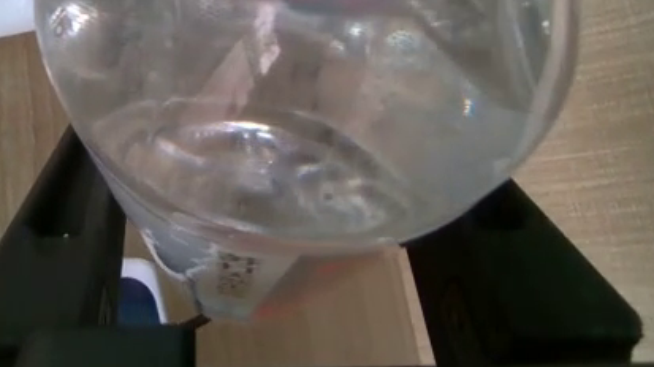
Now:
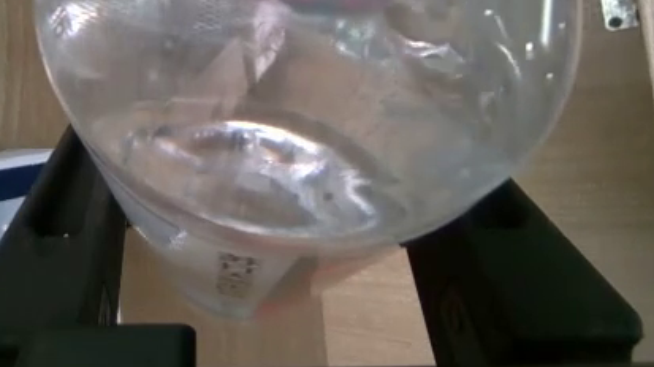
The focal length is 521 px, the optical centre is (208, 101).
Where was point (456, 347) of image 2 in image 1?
on the gripper
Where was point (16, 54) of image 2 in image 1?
[45, 133]
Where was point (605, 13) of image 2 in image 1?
out of view
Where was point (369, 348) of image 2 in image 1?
out of view
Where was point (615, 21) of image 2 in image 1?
out of view
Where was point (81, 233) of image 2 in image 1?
on the gripper
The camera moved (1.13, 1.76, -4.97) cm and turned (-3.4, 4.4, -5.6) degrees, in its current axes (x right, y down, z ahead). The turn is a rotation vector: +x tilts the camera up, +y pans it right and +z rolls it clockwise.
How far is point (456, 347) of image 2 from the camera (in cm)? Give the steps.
In image 1: it moves with the camera, so can't triangulate
Estimated depth ≈ 8.1 cm
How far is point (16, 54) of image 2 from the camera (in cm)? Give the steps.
In image 1: (45, 133)
Lens distortion: small
With the camera's turn undone = (45, 133) rotated by (3.4, -4.4, 5.6) degrees = (-1, 84)
Disparity in y = 84 - 54 = 30 px
Pixels from centre = 84 - 101 = -17 px
Depth = (focal length × move down - pixels from centre × move ahead) / disparity = (521 × 1.76 - (-17) × (-4.97)) / 30 = (916.96 - 84.49) / 30 = 832.47 / 30 = 27.7 cm
